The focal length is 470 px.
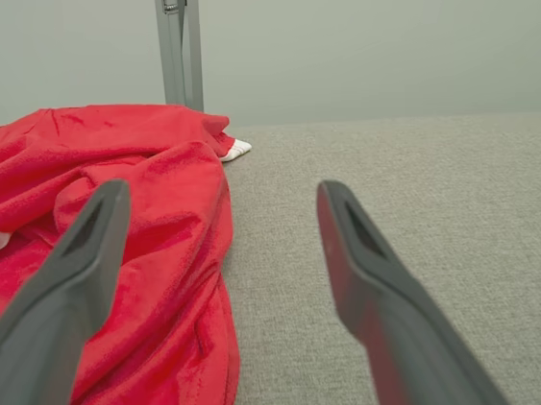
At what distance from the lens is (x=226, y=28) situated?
2.287ft

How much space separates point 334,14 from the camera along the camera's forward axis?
705 mm

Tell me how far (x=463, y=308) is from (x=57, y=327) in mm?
244

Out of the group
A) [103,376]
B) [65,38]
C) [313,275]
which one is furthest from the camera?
[65,38]

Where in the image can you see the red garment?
(132, 261)

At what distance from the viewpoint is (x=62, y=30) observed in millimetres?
663

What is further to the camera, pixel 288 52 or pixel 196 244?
pixel 288 52

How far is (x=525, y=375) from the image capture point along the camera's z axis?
0.789 feet

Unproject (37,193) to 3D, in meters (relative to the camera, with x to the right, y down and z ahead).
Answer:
(-0.146, -0.005, 0.279)

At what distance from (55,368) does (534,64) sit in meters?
0.884

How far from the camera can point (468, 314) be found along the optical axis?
0.267m

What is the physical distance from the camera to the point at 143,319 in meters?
0.218

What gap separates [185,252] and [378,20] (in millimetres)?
603

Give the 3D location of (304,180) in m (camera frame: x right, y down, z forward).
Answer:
(0.025, -0.017, 0.375)

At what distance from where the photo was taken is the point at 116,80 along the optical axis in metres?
0.718

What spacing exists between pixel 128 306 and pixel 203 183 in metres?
0.085

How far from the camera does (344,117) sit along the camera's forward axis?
80.0 centimetres

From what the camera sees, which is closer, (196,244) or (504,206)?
(196,244)
